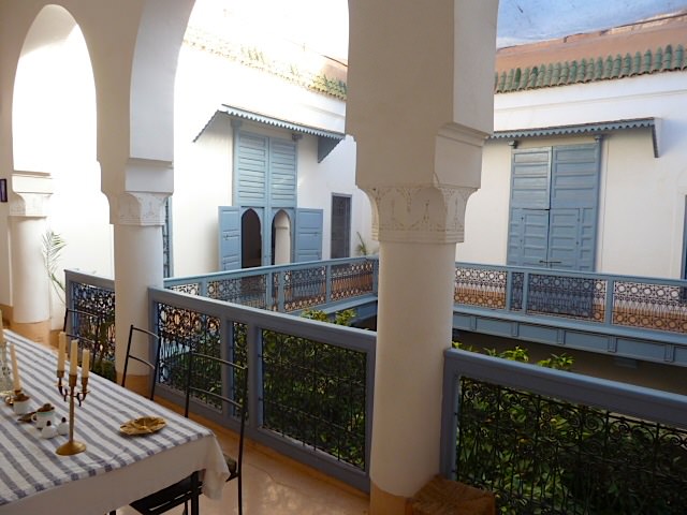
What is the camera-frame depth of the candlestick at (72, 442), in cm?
173.0
